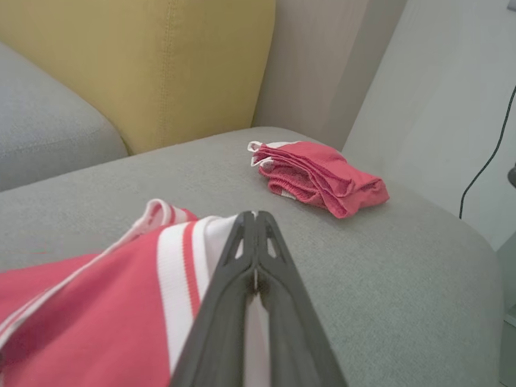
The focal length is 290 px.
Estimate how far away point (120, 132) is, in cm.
60.5
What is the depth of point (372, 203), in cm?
39.8
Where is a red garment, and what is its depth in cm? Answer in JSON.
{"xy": [313, 177], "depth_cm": 35.3}
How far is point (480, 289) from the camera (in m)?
0.347
